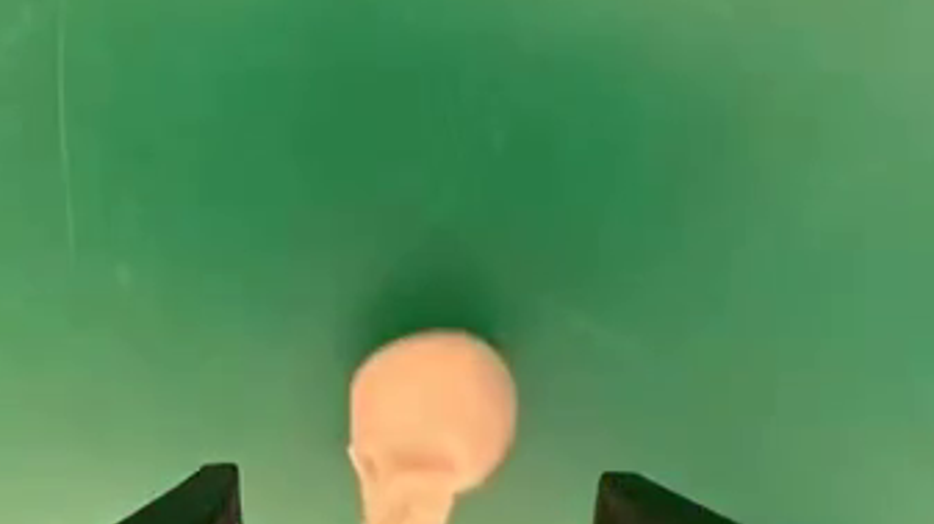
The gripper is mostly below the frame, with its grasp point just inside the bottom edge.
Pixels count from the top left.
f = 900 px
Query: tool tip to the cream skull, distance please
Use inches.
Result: ~0.4 inches
